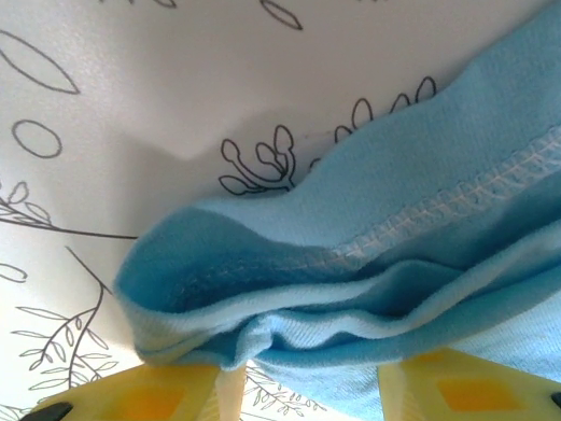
Prompt: depth from camera for point <238, 359>
A. 2 cm
B. 8 cm
C. 17 cm
D. 4 cm
Response: B

Prompt: Estimate the camera's range to the bunched hem located at <276, 306>.
A. 8 cm
B. 15 cm
Response: A

Prompt: If you stretched a string from point <324, 187> straight to point <220, 408>, how long would it be?
A. 7 cm
B. 3 cm
C. 12 cm
D. 4 cm
Response: D

